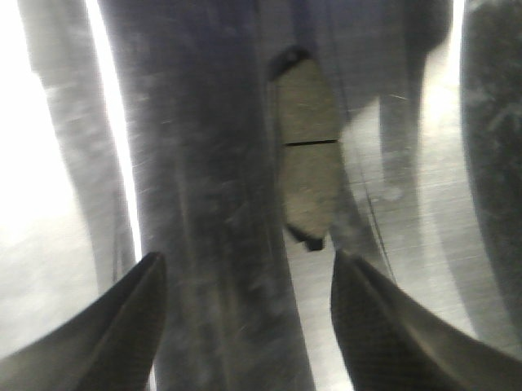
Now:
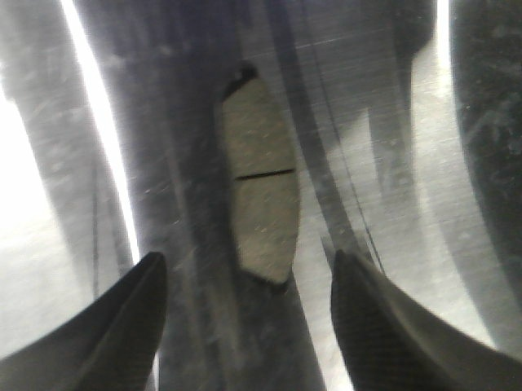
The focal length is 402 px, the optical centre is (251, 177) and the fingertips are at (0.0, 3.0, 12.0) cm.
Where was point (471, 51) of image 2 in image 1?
[496, 50]
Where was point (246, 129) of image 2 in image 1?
[298, 101]
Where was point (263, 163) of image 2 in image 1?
[312, 132]
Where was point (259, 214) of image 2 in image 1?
[305, 177]
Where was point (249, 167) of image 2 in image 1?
[299, 135]
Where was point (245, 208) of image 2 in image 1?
[293, 171]
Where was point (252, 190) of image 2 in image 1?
[300, 155]
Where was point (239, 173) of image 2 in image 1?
[289, 139]
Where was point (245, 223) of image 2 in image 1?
[291, 184]
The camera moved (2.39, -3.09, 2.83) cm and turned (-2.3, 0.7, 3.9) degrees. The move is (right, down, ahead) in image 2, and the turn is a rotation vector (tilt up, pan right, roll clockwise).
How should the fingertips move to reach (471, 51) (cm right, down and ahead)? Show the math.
Match in image 1: (496, 50)
Lens distortion: small
Without the rotation = (496, 50) rotated by (2.3, -0.7, -3.9) degrees = (483, 17)
Shift in y = 17 − 51 = -34 px
Pixels from centre = 17 − 177 = -160 px
Depth = (focal length × move down − pixels from centre × move ahead) / shift = (402 × (-3.09) − (-160) × 2.83) / (-34) = (-1242.18 − (-452.8)) / (-34) = -789.38 / (-34) = 23.2 cm
Right of the camera = (x − centre x) × depth / focal length = (471 − 251) × 23.2 / 402 = 12.7 cm
Down from the camera = (y − centre y) × depth / focal length = (51 − 177) × 23.2 / 402 = -7.3 cm
Offset = (right, down, depth) − fingertips = (12.7, -7.3, 23.2) − (0.0, 3.0, 12.0) = (12.7, -10.3, 11.2) cm
Is that point where the fingertips would close? no
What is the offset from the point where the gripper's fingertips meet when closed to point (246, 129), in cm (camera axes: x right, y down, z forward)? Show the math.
Match in image 1: (298, 101)
Lens distortion: small
Without the rotation = (298, 101) rotated by (2.3, -0.7, -3.9) degrees = (288, 81)
Shift in y = 81 − 129 = -48 px
Pixels from centre = 81 − 177 = -96 px
Depth = (focal length × move down − pixels from centre × move ahead) / shift = (402 × (-3.09) − (-96) × 2.83) / (-48) = (-1242.18 − (-271.68)) / (-48) = -970.5 / (-48) = 20.2 cm
Right of the camera = (x − centre x) × depth / focal length = (246 − 251) × 20.2 / 402 = -0.3 cm
Down from the camera = (y − centre y) × depth / focal length = (129 − 177) × 20.2 / 402 = -2.4 cm
Offset = (right, down, depth) − fingertips = (-0.3, -2.4, 20.2) − (0.0, 3.0, 12.0) = (-0.3, -5.4, 8.2) cm
Is that point where the fingertips would close? no
